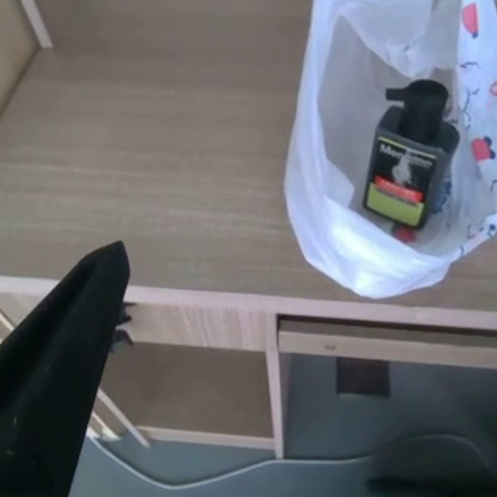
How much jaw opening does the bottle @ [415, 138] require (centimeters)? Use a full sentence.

A gripper closing on the bottle @ [415, 138] needs an opening of about 6.0 cm.

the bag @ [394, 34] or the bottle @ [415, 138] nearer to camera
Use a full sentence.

Depth-wise, of the bag @ [394, 34] and the bottle @ [415, 138], the nearer is the bottle.

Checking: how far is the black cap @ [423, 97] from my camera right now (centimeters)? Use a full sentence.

The black cap @ [423, 97] sits 38.3 cm from the camera.

